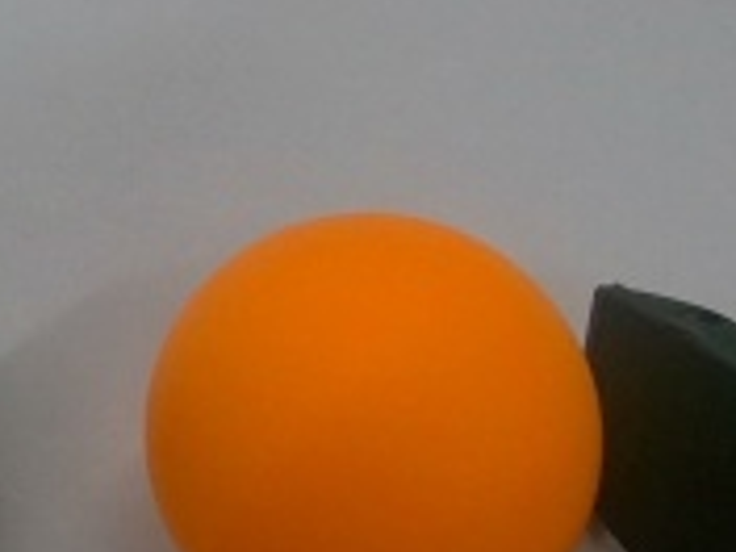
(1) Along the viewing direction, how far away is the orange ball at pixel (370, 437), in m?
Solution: 0.070 m
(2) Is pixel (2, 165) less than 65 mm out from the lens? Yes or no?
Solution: No
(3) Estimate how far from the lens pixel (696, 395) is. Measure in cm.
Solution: 8.3 cm
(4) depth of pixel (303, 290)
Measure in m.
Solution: 0.074 m
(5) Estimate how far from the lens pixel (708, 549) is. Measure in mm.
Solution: 81 mm
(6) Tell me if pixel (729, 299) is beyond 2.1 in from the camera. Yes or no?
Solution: Yes
